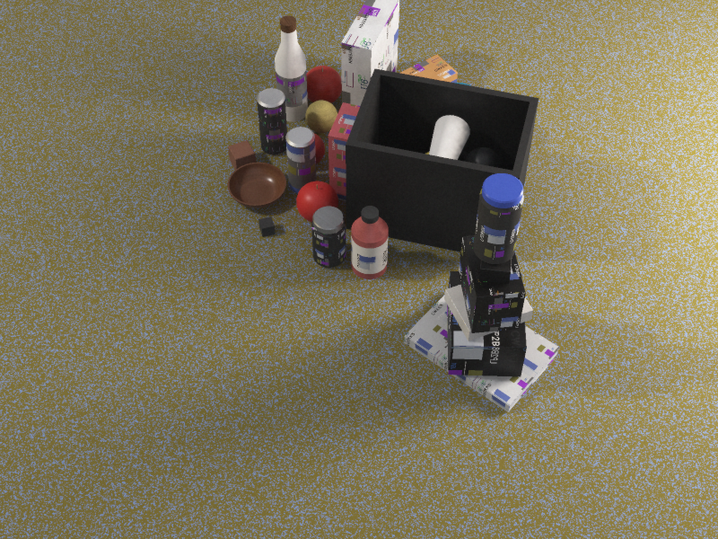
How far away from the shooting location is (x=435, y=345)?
1.95 m

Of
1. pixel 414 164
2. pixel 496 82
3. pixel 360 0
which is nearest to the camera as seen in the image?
pixel 414 164

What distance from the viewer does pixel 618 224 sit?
215.0 cm

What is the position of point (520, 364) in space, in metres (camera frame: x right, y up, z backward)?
(0.263, -0.154, -1.883)

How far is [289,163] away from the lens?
7.013 feet

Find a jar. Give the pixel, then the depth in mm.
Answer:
(498, 218), 1669 mm

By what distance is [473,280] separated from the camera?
69.89 inches

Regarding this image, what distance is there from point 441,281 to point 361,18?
0.54 meters

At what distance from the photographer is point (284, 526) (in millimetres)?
1765

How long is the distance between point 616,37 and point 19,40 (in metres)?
1.28

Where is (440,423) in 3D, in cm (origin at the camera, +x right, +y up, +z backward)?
(13.2, -25.1, -188.0)

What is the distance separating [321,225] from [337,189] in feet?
0.59

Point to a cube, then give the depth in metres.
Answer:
[241,154], 2.204 metres

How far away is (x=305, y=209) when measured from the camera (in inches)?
82.85

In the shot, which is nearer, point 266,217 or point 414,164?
point 414,164

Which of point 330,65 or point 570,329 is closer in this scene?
point 570,329

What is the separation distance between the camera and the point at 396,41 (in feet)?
7.60

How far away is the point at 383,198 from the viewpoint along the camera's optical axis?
6.725ft

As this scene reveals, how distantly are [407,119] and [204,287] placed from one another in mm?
489
